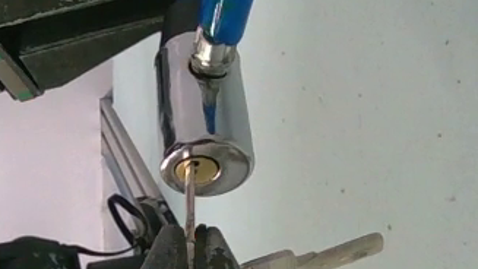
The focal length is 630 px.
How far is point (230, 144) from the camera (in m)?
0.155
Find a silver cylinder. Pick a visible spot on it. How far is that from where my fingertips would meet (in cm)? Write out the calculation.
Where the fingertips would meet: at (194, 238), depth ≈ 14.9 cm
Silver cylinder: at (202, 101), depth ≈ 15.9 cm
Forward = object depth − fingertip depth = 15.9 − 14.9 = 1.0 cm
Right of the fingertips ≈ 0.2 cm
Down from the fingertips ≈ -3.3 cm
Straight-line distance = √(forward² + right² + down²) = √(1.0² + 0.2² + (-3.3)²) = 3.5 cm
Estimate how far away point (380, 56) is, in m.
0.218
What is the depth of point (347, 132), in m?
0.244
